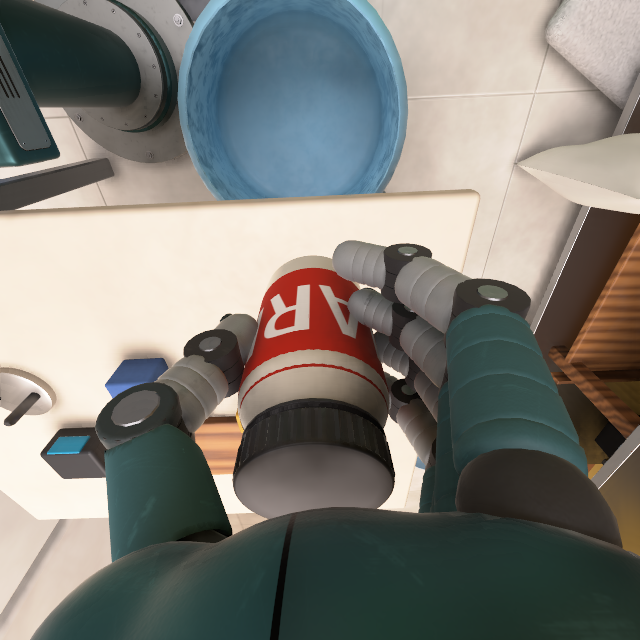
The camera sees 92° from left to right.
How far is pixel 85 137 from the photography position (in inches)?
40.60

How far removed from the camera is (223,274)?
0.423 meters

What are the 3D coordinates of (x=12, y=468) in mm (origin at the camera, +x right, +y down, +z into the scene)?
(-690, 333, 689)

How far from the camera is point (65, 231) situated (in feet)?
1.270

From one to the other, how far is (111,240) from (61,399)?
363 mm

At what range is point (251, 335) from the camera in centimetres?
13.3

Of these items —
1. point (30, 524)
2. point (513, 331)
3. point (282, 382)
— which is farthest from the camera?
point (30, 524)

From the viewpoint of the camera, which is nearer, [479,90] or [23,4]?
[23,4]

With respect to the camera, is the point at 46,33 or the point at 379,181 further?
the point at 379,181

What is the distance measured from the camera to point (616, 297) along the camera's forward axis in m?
1.120

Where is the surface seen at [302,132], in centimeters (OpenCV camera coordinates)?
(-5.8, -62.3, 102.2)

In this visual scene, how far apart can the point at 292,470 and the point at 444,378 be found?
54 millimetres

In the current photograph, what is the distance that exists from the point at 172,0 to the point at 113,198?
637mm

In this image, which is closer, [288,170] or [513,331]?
[513,331]

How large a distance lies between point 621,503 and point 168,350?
1.602 m

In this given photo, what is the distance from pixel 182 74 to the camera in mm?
667

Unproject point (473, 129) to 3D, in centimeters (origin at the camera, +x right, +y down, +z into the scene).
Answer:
(51.5, -63.9, 103.1)

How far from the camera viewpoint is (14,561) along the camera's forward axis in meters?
1.499

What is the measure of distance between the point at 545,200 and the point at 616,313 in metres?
0.504

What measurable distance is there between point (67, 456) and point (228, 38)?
104.0 cm

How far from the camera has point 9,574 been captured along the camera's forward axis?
147.3 centimetres

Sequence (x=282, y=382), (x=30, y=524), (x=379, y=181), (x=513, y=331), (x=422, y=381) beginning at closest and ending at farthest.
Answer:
(x=513, y=331)
(x=282, y=382)
(x=422, y=381)
(x=379, y=181)
(x=30, y=524)

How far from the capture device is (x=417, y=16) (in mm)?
873
